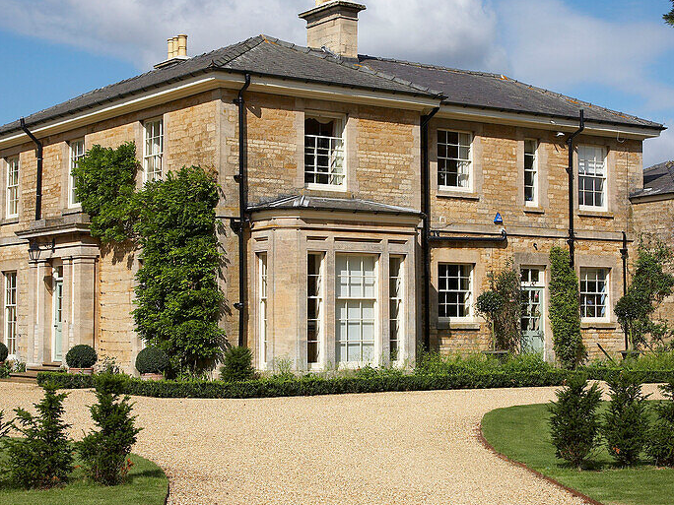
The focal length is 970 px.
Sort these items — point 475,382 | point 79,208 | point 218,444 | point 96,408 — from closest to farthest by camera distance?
point 96,408 < point 218,444 < point 475,382 < point 79,208

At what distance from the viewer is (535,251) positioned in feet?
82.0

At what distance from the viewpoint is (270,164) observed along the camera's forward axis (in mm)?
20793

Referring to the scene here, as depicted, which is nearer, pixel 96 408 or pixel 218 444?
pixel 96 408

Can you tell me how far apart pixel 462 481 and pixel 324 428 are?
397cm

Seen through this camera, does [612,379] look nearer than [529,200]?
Yes

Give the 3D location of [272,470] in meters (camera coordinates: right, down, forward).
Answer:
(-0.73, 2.48, 11.23)

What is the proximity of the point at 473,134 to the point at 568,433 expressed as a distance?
14.2 meters

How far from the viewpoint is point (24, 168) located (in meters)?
27.7

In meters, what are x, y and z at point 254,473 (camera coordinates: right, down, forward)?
(-0.92, 2.48, 11.05)

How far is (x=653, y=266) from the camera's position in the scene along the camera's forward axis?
85.5ft

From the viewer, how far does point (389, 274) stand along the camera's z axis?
20.7m

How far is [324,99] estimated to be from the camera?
21330 mm

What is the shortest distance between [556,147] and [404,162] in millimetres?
5493

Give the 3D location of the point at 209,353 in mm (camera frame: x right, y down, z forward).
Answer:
(-2578, 2049, 19845)

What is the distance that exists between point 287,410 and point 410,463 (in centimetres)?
461

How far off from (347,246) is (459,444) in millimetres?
7605

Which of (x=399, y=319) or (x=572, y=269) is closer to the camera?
(x=399, y=319)

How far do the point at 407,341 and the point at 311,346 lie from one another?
2.19 m

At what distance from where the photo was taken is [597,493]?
975 cm

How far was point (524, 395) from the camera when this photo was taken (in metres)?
18.9

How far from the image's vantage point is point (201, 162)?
67.5ft

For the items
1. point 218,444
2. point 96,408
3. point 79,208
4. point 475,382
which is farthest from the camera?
point 79,208
